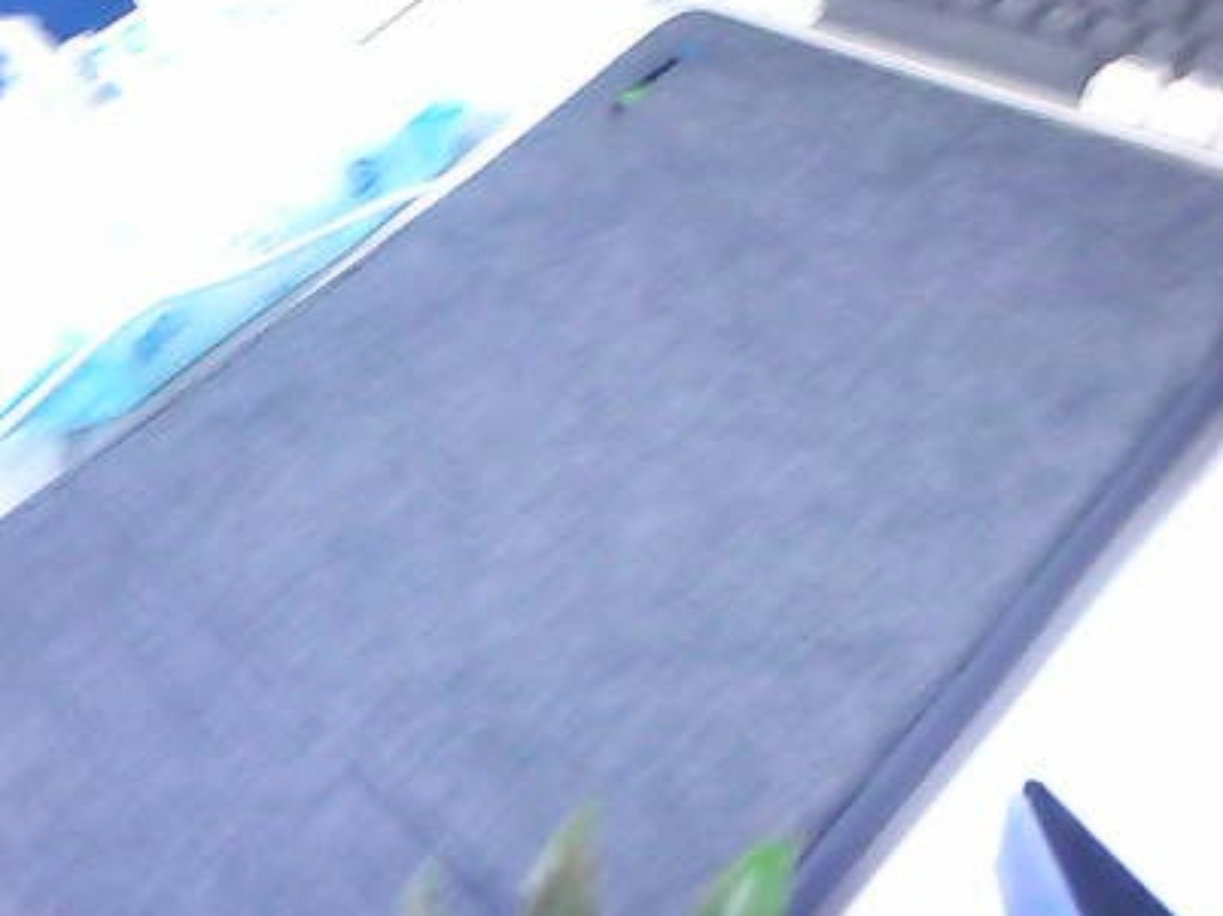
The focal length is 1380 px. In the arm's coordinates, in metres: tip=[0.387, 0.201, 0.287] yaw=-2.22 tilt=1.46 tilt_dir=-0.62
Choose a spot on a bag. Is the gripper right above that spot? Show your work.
Bag: at (558, 451)
Going straight down, the gripper lands: below the image
Gap right in the image ≈ -0.055 m
Gap up in the image ≈ 0.248 m
Image right, in the arm's axes = (cos(yaw), sin(yaw)) = (cos(-2.22), sin(-2.22)) = (-0.605, -0.797)
Image up, in the arm's axes = (-sin(yaw), cos(yaw)) = (0.797, -0.605)
Move = gap right × image right + gap up × image up = -0.055 × (-0.605, -0.797) + 0.248 × (0.797, -0.605) = (0.231, -0.106) m
New position = tip + move = (0.387, 0.201) + (0.231, -0.106) = (0.618, 0.095) m
Distance to move = √(0.231² + (-0.106)²) = 0.254 m
Lined up (within 0.02 m)? 0.254 ≥ 0.02, so no
